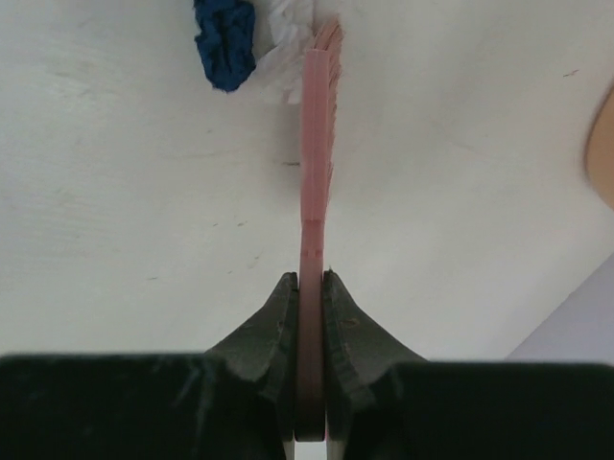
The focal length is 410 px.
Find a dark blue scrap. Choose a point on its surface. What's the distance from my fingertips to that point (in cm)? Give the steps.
Where the fingertips would meet: at (306, 277), depth ≈ 14.9 cm
Dark blue scrap: at (230, 37), depth ≈ 19.1 cm
Forward = object depth − fingertip depth = 19.1 − 14.9 = 4.2 cm
Right of the fingertips ≈ -3.5 cm
Down from the fingertips ≈ -10.6 cm
Straight-line distance = √(forward² + right² + down²) = √(4.2² + (-3.5)² + (-10.6)²) = 11.9 cm
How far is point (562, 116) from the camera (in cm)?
31.4
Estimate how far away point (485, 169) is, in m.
0.32
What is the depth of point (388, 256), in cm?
34.9
